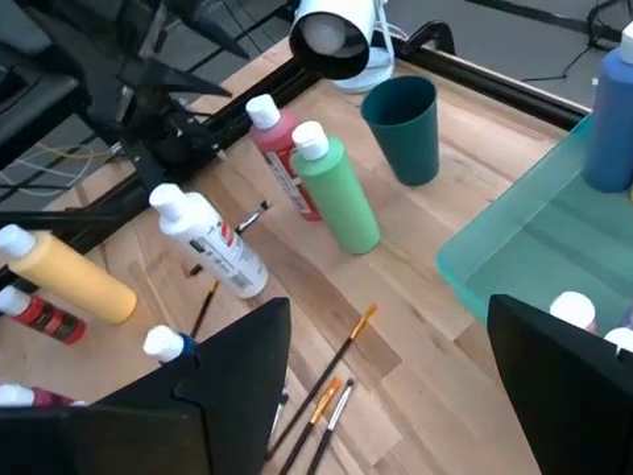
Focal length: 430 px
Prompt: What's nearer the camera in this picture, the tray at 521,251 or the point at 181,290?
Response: The closer one is the tray at 521,251.

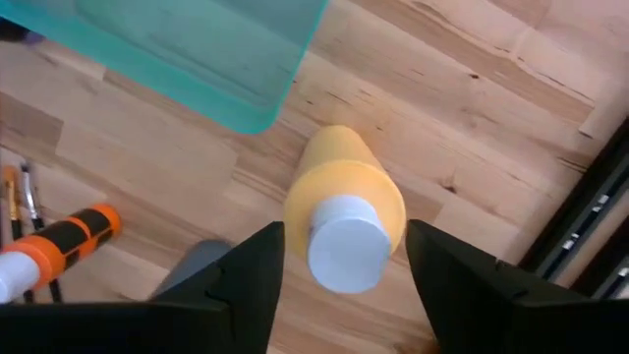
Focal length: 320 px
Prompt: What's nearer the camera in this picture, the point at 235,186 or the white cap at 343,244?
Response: The closer one is the white cap at 343,244.

